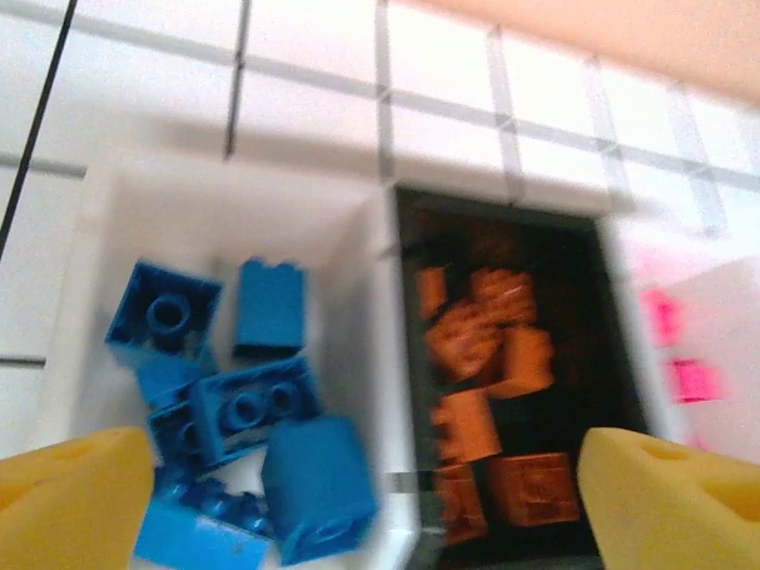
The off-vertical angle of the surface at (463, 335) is 85°.
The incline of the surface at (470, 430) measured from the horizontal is 2°.
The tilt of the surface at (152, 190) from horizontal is 84°.
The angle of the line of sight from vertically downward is 29°.
